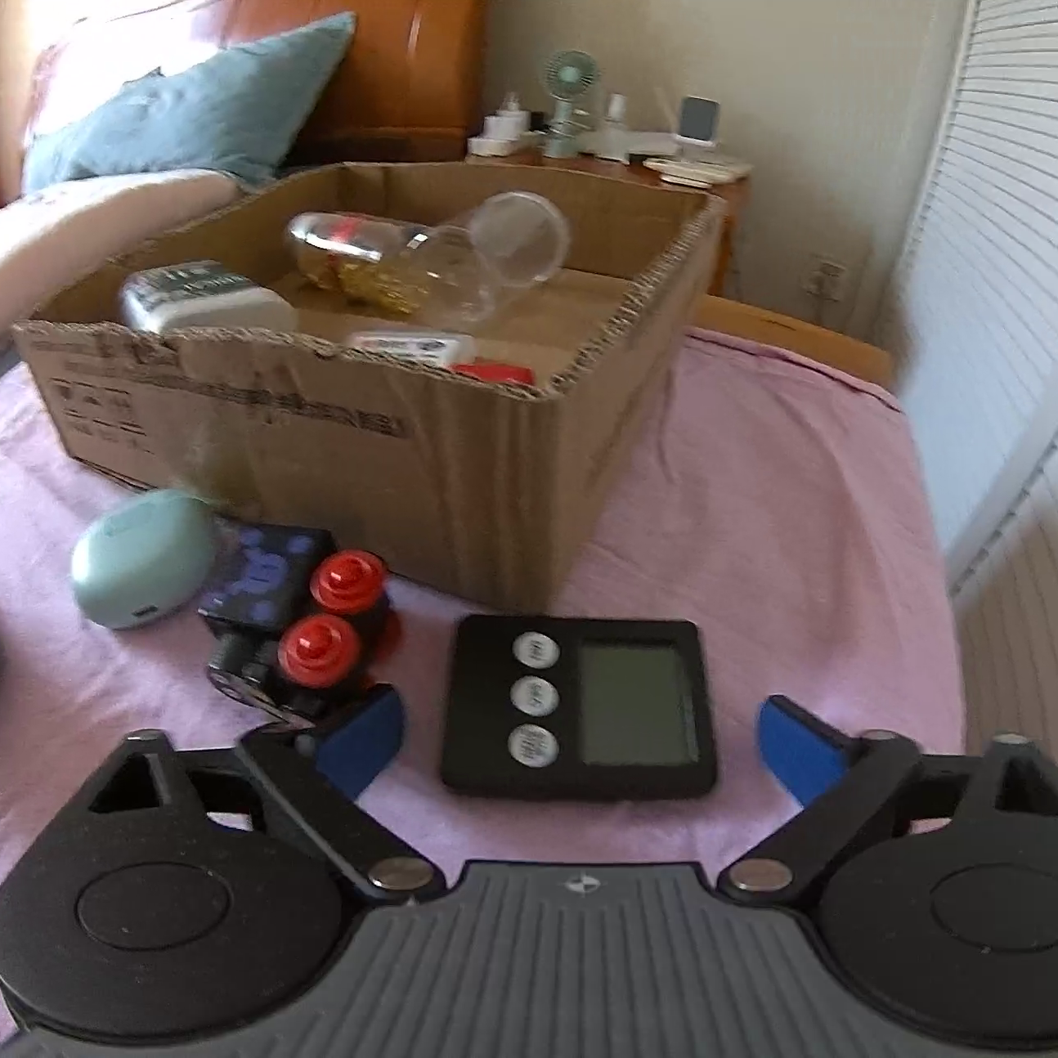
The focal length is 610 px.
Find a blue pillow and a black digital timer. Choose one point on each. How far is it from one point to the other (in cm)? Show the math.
Blue pillow: pixel (236, 111), depth ≈ 70.2 cm
Black digital timer: pixel (559, 709), depth ≈ 15.1 cm
Gap across the image ≈ 98.6 cm
Depth gap = 70.2 - 15.1 = 55.1 cm
Distance = sqrt(gap across the image^2 + depth gap^2) = sqrt(98.6^2 + 55.1^2) = 113.0 cm
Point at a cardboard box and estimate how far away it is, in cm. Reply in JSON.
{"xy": [472, 484], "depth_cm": 14.0}
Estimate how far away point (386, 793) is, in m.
0.138
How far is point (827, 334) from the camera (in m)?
0.343
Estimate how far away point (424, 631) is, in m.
0.172
